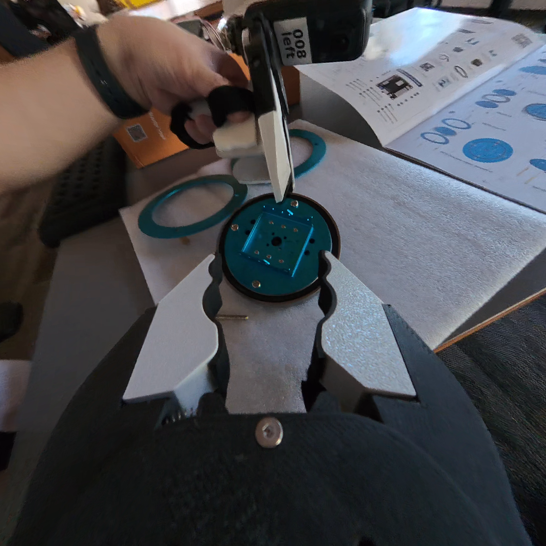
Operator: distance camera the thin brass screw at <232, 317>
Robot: about 6.7 in
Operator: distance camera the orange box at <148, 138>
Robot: about 12.7 in
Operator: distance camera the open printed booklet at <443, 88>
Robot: about 11.0 in
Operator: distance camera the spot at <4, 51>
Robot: about 54.2 in
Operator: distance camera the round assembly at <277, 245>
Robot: about 6.7 in
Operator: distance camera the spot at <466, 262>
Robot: about 6.4 in
